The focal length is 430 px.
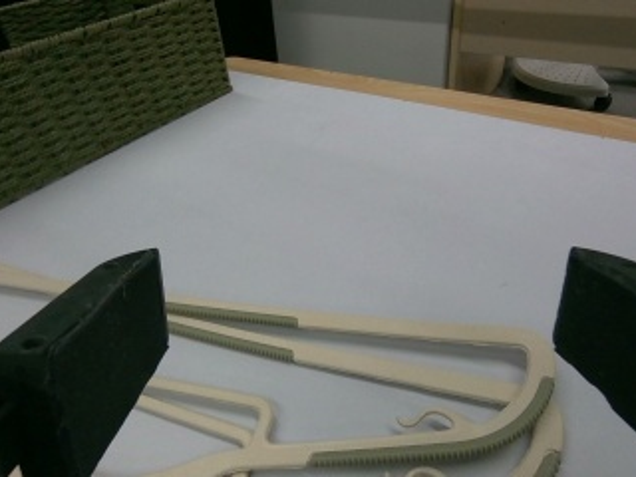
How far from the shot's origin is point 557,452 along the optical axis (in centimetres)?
18.5

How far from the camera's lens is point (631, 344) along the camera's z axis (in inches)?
2.92

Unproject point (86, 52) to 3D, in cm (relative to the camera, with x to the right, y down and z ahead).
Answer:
(-22.3, -17.9, 41.4)

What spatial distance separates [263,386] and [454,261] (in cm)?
14.6

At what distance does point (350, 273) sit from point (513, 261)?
10.6 centimetres

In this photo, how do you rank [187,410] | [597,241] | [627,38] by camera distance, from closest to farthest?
1. [187,410]
2. [597,241]
3. [627,38]

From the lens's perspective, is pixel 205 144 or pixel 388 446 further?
pixel 205 144

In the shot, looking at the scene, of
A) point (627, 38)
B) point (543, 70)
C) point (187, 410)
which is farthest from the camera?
point (543, 70)

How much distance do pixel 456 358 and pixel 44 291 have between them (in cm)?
27.6

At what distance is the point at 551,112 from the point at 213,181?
1.211 ft

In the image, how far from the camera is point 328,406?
217mm

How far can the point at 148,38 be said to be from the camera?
1.497ft

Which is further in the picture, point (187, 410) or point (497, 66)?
point (497, 66)

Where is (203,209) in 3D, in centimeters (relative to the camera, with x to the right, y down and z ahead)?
(-9.6, -2.4, 36.4)

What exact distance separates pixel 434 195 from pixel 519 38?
126.1 centimetres

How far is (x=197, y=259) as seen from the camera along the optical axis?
31.5cm

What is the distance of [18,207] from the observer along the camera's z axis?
39.9 centimetres

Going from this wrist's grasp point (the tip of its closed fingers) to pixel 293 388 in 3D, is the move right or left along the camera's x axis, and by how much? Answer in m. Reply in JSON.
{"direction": "left", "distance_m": 0.023}

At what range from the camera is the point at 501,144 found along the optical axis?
392mm

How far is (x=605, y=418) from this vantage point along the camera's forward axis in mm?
196

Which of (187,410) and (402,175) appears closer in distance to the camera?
(187,410)

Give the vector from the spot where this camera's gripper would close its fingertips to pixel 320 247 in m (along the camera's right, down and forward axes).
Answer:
(-0.007, 0.000, 0.198)

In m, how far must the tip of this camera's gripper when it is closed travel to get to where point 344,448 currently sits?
0.124

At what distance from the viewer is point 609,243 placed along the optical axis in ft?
0.923

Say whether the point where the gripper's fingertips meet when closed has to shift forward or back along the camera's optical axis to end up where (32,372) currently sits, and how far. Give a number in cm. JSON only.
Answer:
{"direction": "back", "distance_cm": 5.5}

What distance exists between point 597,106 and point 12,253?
1.944 m

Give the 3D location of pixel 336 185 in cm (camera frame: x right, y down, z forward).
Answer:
(1.6, -4.5, 37.0)
